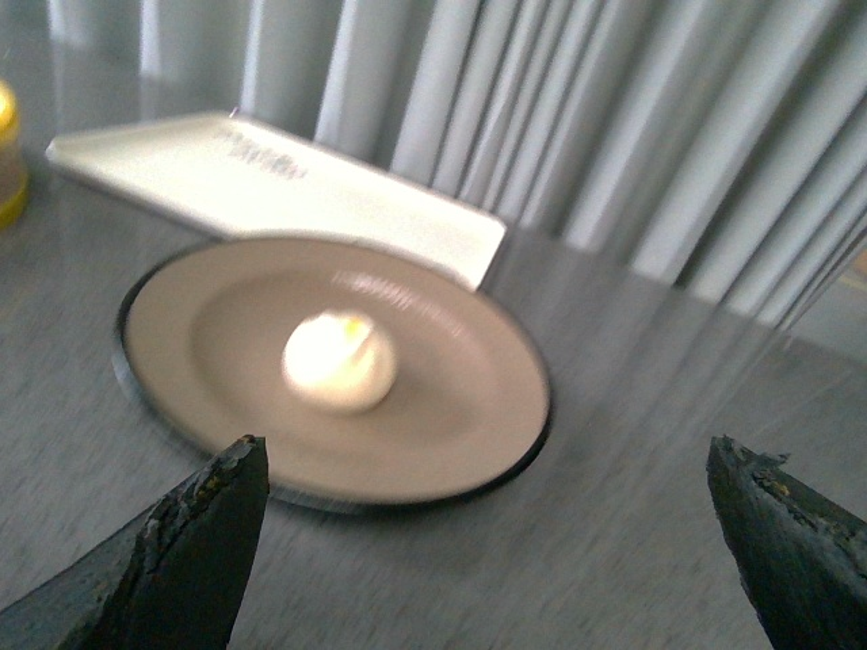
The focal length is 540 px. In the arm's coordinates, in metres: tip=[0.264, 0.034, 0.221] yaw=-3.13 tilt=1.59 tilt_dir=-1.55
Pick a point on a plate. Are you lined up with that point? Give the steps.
Plate: pixel (209, 321)
Spot straight below the gripper: below the image
Gap right in the image ≈ -0.105 m
Gap up in the image ≈ 0.173 m
Image right, in the arm's axes = (cos(yaw), sin(yaw)) = (cos(-3.13), sin(-3.13)) = (-1.000, -0.012)
Image up, in the arm's axes = (-sin(yaw), cos(yaw)) = (0.012, -1.000)
Move = gap right × image right + gap up × image up = -0.105 × (-1.000, -0.012) + 0.173 × (0.012, -1.000) = (0.107, -0.172) m
Goal = tip + move = (0.264, 0.034) + (0.107, -0.172) = (0.371, -0.138) m
Distance to move = √(0.107² + (-0.172)²) = 0.203 m
Lined up (within 0.02 m)? 0.203 ≥ 0.02, so no
